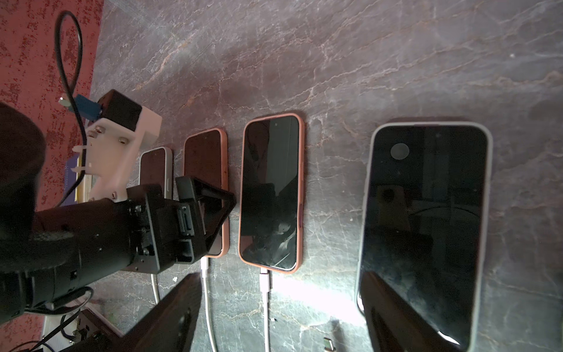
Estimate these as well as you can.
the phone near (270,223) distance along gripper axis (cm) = 10.3
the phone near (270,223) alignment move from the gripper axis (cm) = 0.9 left and 5.0 down
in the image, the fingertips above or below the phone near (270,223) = below
